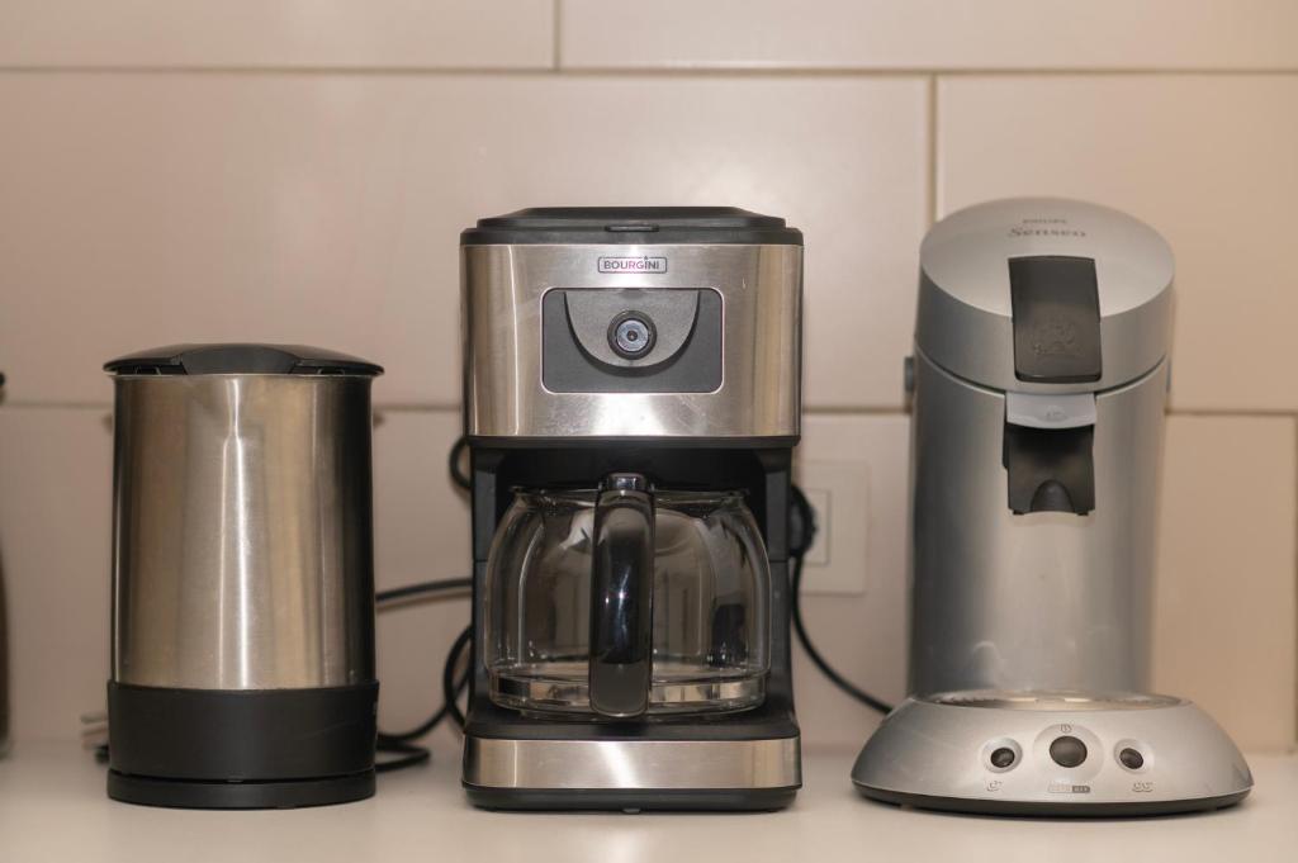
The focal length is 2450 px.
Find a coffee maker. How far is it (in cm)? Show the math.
Position in the image: (1040, 526)
Edges: (1034, 199), (1045, 811)
Apparent size = sqrt((1045 - 1034)**2 + (811 - 199)**2) = 612 px
Actual size ~ 33.9 cm
Depth = focal length * actual size / apparent size = 2450 * 33.9 / 612 = 135.7 cm
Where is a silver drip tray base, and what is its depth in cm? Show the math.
Position in the image: (1050, 757)
Edges: (863, 753), (1241, 757)
Apparent size = sqrt((1241 - 863)**2 + (757 - 753)**2) = 378 px
Actual size ~ 19.5 cm
Depth = focal length * actual size / apparent size = 2450 * 19.5 / 378 = 126.4 cm
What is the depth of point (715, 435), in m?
1.296
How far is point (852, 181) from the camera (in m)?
1.557
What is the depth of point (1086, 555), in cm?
135.4
